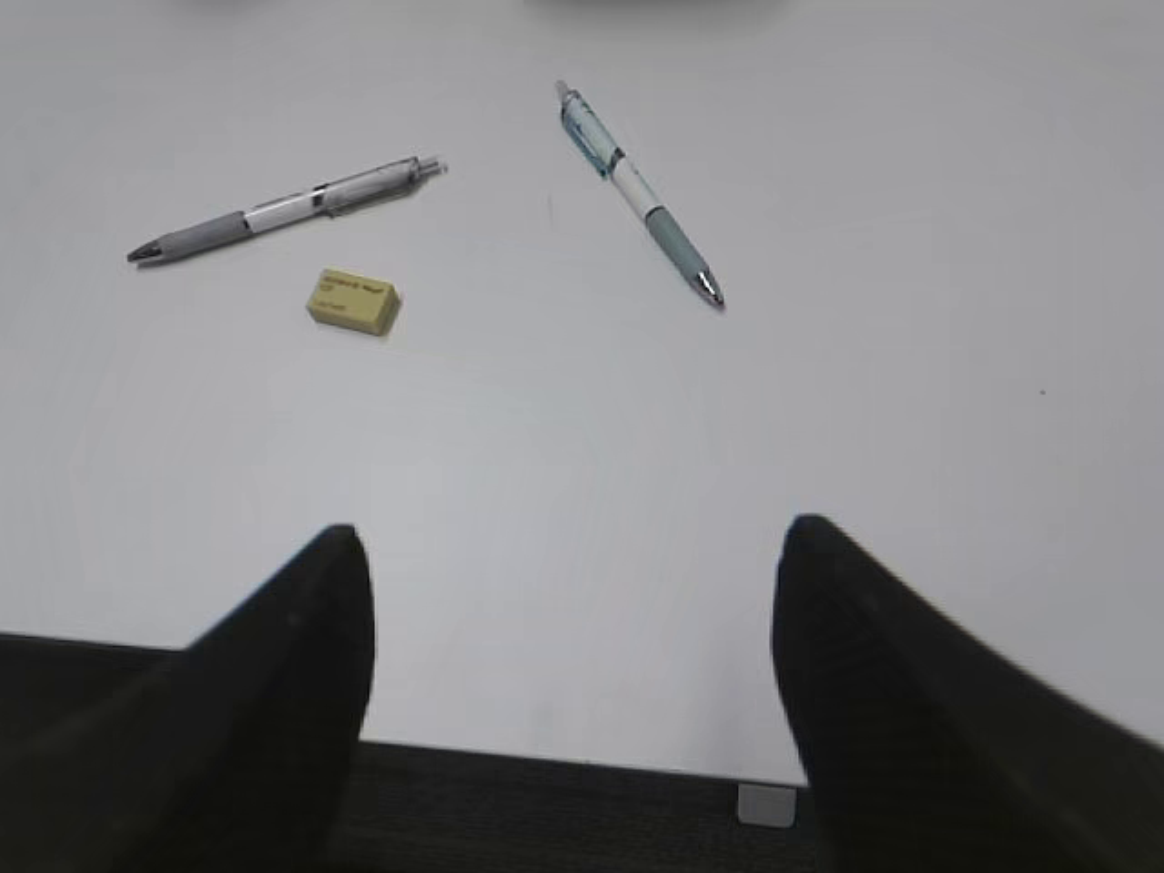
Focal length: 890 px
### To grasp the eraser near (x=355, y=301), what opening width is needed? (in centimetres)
~2.4 cm

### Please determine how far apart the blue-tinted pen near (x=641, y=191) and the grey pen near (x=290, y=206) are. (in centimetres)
~16.0 cm

